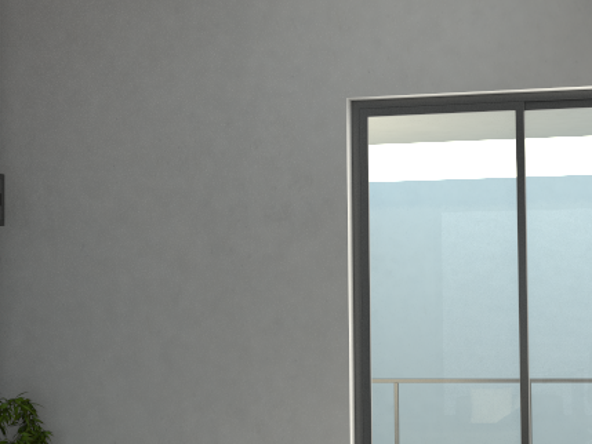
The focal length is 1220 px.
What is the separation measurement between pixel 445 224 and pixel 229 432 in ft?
5.78

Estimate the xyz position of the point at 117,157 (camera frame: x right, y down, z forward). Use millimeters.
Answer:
(-1065, -386, 7588)

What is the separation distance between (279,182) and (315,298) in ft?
2.35

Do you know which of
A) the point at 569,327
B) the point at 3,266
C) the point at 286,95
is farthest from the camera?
the point at 3,266

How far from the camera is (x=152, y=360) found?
7.44 metres

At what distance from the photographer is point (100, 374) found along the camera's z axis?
297 inches

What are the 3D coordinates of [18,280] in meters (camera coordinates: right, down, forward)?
(-1.69, 0.36, 7.74)

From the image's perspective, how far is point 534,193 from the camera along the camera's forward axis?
22.7ft

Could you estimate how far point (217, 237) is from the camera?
7.36 m

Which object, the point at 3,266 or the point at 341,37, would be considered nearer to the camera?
the point at 341,37

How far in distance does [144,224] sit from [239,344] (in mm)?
938

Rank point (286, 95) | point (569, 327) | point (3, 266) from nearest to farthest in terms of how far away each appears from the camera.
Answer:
point (569, 327) < point (286, 95) < point (3, 266)

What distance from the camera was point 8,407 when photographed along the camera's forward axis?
25.3 feet

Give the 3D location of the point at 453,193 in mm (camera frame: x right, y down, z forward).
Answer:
(908, -164, 7034)

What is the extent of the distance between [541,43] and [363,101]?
1105 millimetres

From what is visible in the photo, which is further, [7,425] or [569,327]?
[7,425]

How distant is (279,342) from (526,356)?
145 centimetres

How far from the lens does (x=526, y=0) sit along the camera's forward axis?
6.87 meters

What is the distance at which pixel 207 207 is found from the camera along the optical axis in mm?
7387

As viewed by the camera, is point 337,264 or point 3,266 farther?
point 3,266

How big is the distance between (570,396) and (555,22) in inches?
83.3

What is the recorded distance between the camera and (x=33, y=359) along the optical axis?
7680 mm

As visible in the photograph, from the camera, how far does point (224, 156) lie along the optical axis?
24.2 ft
